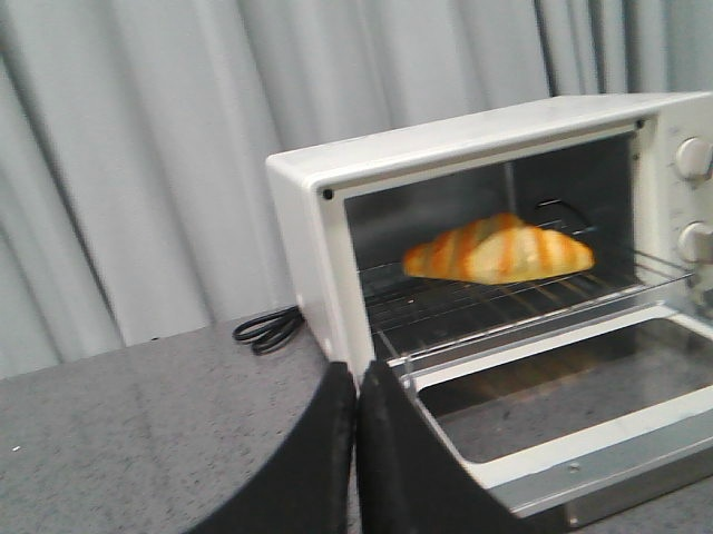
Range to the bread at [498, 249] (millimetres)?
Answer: 443 mm.
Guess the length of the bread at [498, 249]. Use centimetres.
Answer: Roughly 14.4 cm.
